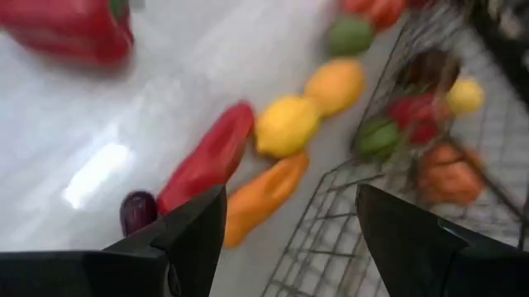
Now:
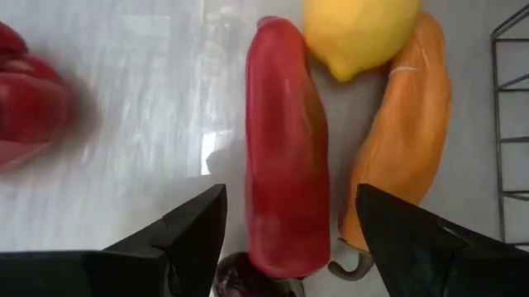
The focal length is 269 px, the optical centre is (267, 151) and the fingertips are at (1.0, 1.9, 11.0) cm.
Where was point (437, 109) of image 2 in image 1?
[285, 191]
